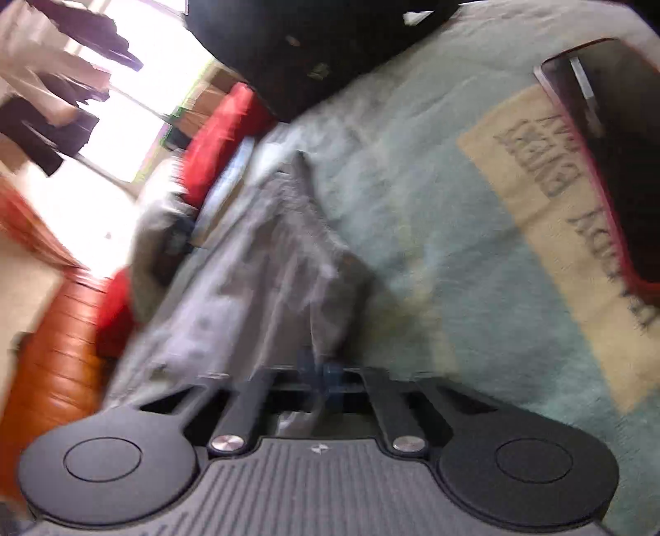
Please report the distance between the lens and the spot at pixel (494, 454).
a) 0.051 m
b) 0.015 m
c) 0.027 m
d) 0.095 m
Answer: a) 0.051 m
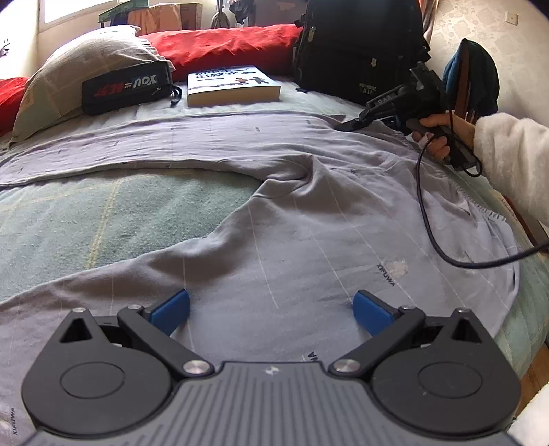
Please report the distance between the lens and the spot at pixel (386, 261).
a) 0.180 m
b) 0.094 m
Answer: a) 0.180 m
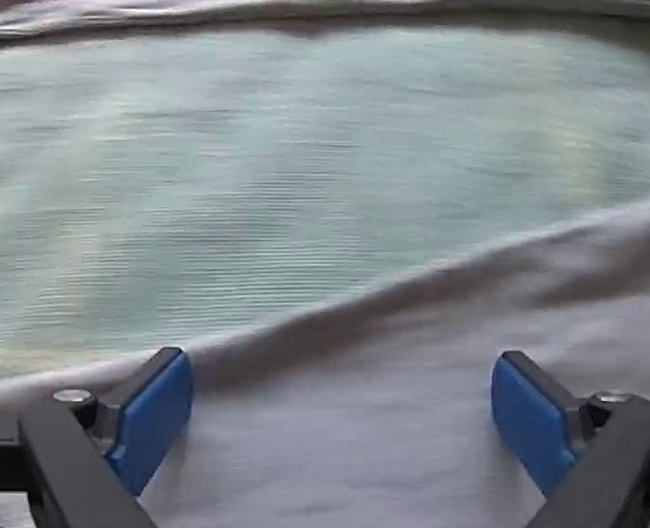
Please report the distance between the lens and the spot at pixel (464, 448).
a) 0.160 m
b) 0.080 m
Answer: a) 0.160 m
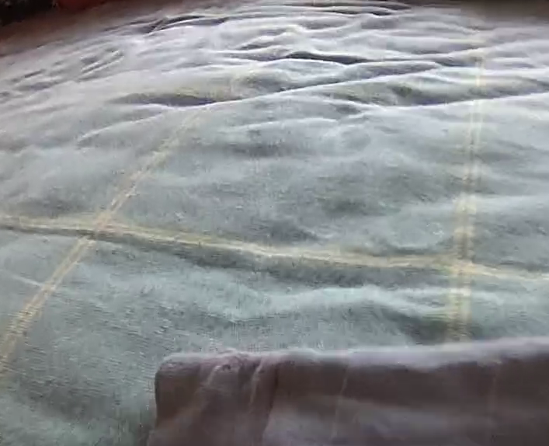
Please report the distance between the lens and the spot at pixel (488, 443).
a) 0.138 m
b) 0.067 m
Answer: a) 0.138 m
